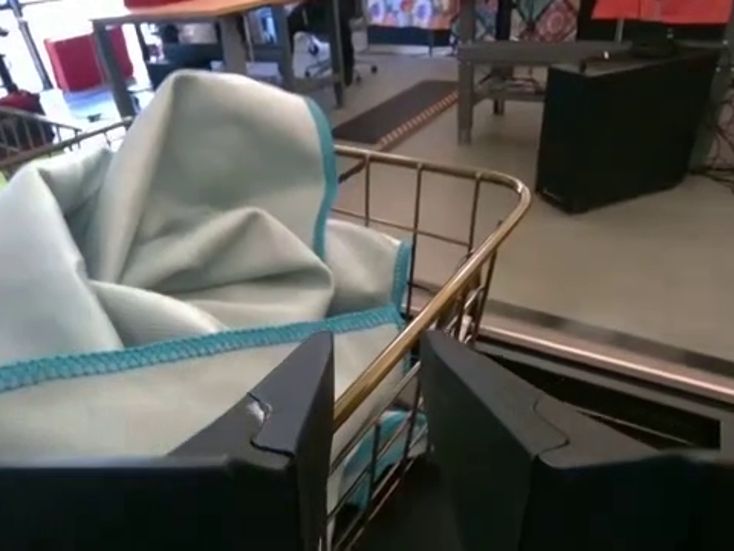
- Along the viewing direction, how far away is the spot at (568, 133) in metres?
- 1.99m
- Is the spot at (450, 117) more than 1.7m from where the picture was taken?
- Yep
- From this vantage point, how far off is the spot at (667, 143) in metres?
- 2.10m
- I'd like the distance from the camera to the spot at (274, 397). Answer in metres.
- 0.07m
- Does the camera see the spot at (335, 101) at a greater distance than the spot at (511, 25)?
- Yep
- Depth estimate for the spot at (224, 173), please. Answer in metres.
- 0.23m
